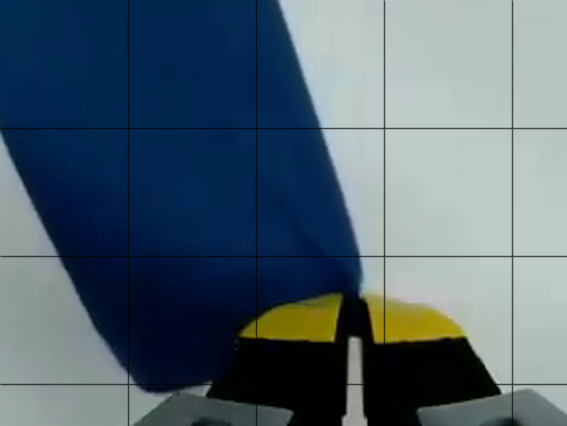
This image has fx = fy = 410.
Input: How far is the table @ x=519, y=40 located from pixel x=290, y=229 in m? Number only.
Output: 0.112
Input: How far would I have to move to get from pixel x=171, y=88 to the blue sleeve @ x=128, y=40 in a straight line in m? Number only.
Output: 0.021
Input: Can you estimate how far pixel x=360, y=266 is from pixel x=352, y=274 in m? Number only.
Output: 0.004
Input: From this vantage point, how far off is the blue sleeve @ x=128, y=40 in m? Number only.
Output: 0.113
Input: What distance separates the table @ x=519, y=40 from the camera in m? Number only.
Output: 0.130
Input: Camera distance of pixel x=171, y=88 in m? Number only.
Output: 0.117
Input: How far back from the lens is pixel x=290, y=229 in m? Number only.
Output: 0.127
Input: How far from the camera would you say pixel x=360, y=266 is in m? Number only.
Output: 0.131
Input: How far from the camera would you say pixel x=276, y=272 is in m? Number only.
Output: 0.128
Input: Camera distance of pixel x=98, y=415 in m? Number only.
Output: 0.128
